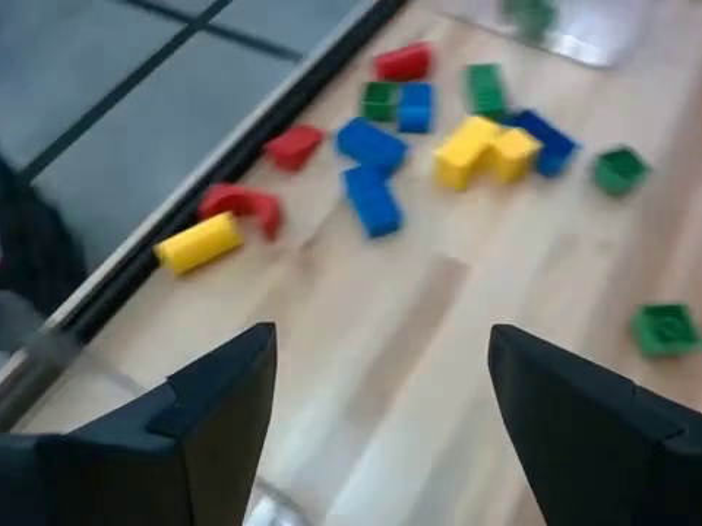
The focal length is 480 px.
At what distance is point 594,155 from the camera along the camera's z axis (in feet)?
1.402

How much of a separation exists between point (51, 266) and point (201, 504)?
4.458 ft

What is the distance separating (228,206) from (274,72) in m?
1.609

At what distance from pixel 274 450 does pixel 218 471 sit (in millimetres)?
264

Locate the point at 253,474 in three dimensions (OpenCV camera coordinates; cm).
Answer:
(-1.8, 4.0, 8.9)

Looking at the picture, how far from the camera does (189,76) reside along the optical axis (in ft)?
6.096

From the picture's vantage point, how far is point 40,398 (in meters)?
0.341

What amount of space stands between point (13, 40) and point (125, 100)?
78.0 cm

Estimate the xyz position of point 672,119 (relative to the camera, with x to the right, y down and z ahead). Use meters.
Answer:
(0.298, -0.134, 0.442)

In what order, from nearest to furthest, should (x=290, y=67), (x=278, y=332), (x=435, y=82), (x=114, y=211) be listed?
(x=278, y=332)
(x=435, y=82)
(x=114, y=211)
(x=290, y=67)

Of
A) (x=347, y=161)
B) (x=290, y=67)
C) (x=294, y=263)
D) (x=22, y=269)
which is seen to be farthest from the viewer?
(x=290, y=67)

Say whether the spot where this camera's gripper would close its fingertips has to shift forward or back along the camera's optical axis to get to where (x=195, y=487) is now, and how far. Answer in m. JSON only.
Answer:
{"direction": "back", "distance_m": 0.047}

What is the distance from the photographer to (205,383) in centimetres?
7.5

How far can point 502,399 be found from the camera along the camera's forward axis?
10.0 centimetres

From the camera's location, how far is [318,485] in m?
0.303

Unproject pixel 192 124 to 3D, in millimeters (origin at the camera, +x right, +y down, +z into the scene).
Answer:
(-583, -507, 1725)

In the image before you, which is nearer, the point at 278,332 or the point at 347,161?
the point at 278,332

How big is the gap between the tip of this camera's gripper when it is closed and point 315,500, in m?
0.232

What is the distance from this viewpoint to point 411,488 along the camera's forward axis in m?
0.299

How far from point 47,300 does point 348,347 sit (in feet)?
3.338

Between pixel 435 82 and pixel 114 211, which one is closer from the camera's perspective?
pixel 435 82

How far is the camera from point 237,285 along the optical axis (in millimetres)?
383

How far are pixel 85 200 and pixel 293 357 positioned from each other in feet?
4.998

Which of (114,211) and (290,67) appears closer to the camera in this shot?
(114,211)

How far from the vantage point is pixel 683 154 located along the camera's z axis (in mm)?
421

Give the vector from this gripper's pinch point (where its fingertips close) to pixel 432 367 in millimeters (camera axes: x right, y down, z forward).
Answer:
(50, 55, 229)

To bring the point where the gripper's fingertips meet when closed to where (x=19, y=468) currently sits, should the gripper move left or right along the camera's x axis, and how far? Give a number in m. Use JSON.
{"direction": "left", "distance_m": 0.033}
